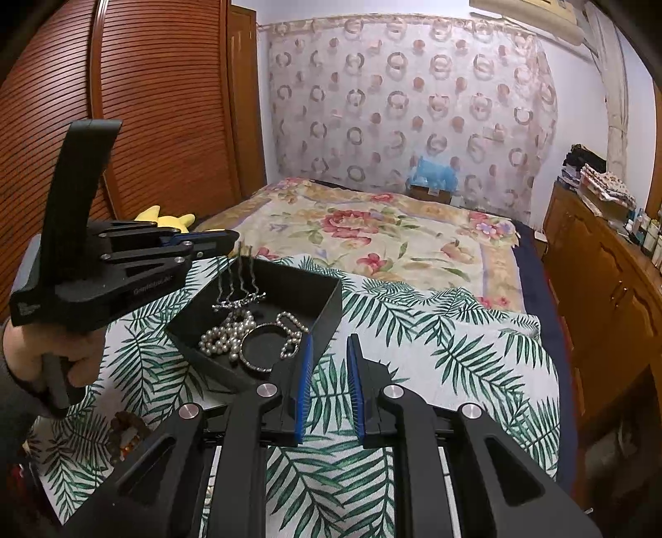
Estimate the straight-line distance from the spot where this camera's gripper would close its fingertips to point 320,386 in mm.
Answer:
105

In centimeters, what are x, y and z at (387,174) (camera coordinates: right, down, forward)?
(46.1, -82.7, 186.4)

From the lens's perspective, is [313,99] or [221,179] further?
[313,99]

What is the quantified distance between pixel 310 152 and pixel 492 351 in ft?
7.051

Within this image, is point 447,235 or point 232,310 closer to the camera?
point 232,310

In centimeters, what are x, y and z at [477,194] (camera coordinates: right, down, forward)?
(111.3, -63.9, 161.5)

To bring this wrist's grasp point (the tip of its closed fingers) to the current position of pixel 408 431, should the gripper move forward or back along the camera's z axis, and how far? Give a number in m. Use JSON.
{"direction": "back", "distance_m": 0.068}

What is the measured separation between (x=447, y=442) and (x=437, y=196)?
1794 mm

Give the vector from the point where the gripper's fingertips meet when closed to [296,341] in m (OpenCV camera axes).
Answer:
(-0.033, 0.023, 0.110)

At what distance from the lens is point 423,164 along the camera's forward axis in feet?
5.566

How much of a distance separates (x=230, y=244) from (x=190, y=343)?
11.5 cm

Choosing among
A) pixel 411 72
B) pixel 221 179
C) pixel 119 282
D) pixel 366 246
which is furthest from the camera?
pixel 411 72

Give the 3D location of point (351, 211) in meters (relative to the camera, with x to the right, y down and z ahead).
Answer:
(0.104, -0.321, 1.177)

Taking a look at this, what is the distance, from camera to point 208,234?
18.3 cm

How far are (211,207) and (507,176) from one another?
195.4 centimetres

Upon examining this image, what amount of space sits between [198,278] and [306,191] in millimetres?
1106

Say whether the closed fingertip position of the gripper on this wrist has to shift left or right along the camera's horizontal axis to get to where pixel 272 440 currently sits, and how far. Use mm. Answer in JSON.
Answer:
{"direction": "left", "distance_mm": 18}

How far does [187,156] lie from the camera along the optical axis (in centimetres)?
92.8

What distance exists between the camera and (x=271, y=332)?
0.261m

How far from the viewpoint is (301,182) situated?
140.7 cm

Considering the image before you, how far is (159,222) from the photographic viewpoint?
63.9 cm

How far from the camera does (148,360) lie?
0.759 feet

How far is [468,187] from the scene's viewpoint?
5.321 ft

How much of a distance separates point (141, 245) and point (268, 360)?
15.5 centimetres

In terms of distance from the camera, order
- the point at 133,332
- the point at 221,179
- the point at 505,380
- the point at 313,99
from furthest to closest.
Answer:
the point at 313,99 > the point at 221,179 > the point at 133,332 > the point at 505,380

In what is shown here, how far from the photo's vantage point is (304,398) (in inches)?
3.15

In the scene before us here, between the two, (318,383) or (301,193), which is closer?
(318,383)
